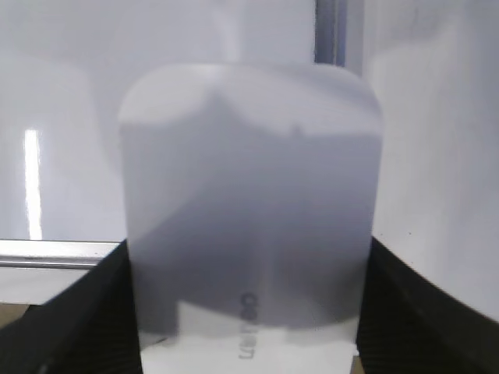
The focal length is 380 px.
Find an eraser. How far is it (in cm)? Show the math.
Location: (250, 195)
Edges: (127, 219), (372, 219)
Apparent size = 372 - 127 = 245 px
Physical size: about 6.2 cm
Depth = focal length * physical size / apparent size = 380 * 6.2 / 245 = 9.6 cm
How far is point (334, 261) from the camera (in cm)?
9.9
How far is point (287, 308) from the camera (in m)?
0.101
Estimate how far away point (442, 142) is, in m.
0.241
